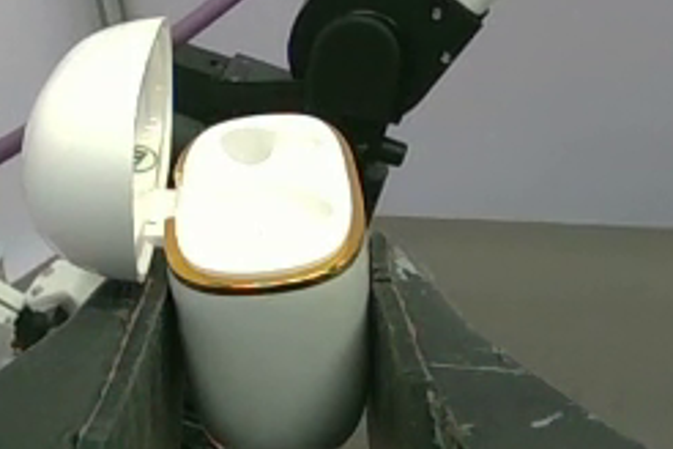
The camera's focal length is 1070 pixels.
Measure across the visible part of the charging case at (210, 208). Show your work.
Real size ≈ 5.6 cm
Endpoints: (75, 47), (365, 393)
Size in pixels = √((365 - 75)² + (393 - 47)²) = 451 px
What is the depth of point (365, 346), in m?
0.123
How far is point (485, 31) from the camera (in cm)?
86.2
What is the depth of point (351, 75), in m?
0.386
